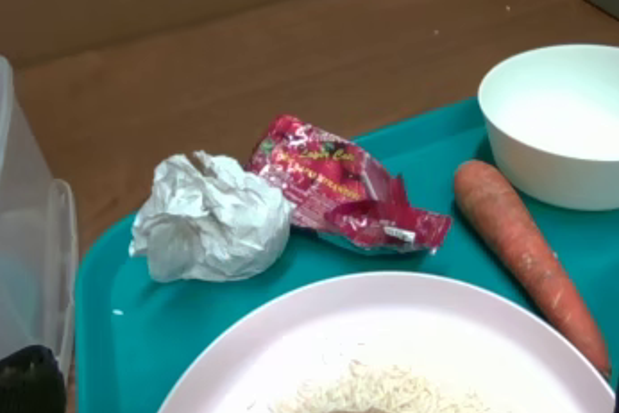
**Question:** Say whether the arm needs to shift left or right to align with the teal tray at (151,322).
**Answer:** left

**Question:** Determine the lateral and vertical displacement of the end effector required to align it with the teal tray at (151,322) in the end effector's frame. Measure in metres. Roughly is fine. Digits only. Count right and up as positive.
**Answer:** [-0.10, -0.13]

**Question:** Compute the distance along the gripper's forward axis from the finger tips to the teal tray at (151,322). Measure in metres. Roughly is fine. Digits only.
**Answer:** 0.16

